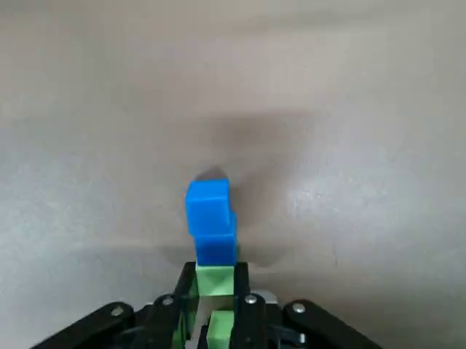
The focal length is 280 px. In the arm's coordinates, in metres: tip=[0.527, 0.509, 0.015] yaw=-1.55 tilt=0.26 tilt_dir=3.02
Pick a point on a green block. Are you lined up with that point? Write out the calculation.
Green block: at (215, 281)
Going straight down, the gripper lands at: (218, 274)
Gap right in the image ~ 0.000 m
Gap up in the image ~ 0.011 m (as if seen from straight overhead; perspective puts the point's pixel below the landing spot)
Image right, in the arm's axes = (cos(yaw), sin(yaw)) = (cos(-1.55), sin(-1.55)) = (0.021, -1.000)
Image up, in the arm's axes = (-sin(yaw), cos(yaw)) = (1.000, 0.021)
Move = gap right * image right + gap up * image up = 0.000 * (0.021, -1.000) + 0.011 * (1.000, 0.021) = (0.011, 0.000) m
New position = tip + move = (0.527, 0.509) + (0.011, 0.000) = (0.538, 0.509) m
Distance to move = sqrt(0.011**2 + 0.000**2) = 0.011 m
Lined up (within 0.02 m)? 0.011 < 0.02, so yes
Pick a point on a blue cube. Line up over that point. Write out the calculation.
Blue cube: at (211, 217)
Going straight down, the gripper lands at: (218, 274)
Gap right in the image ~ 0.000 m
Gap up in the image ~ 0.048 m
Image right, in the arm's axes = (cos(yaw), sin(yaw)) = (cos(-1.55), sin(-1.55)) = (0.021, -1.000)
Image up, in the arm's axes = (-sin(yaw), cos(yaw)) = (1.000, 0.021)
Move = gap right * image right + gap up * image up = 0.000 * (0.021, -1.000) + 0.048 * (1.000, 0.021) = (0.048, 0.001) m
New position = tip + move = (0.527, 0.509) + (0.048, 0.001) = (0.575, 0.510) m
Distance to move = sqrt(0.048**2 + 0.001**2) = 0.048 m
Lined up before moving (within 0.02 m)? 0.048 >= 0.02, so no
